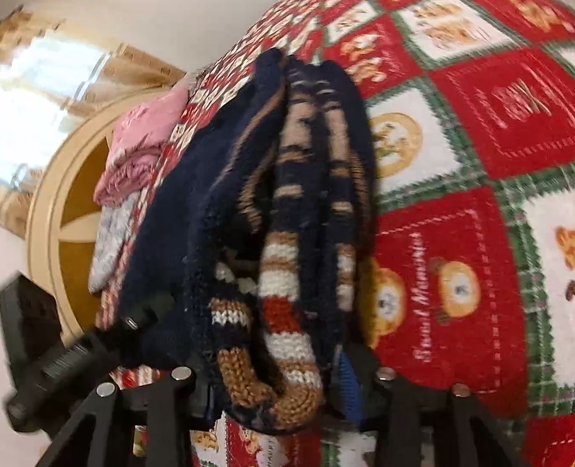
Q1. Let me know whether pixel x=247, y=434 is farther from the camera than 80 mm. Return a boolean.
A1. true

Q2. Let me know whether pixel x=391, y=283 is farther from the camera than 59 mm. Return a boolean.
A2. true

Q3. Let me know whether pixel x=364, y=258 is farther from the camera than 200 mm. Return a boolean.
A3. false

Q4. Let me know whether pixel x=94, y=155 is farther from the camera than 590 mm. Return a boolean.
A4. true

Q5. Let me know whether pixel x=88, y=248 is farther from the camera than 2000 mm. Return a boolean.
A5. false

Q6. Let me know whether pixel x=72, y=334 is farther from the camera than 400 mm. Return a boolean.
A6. true

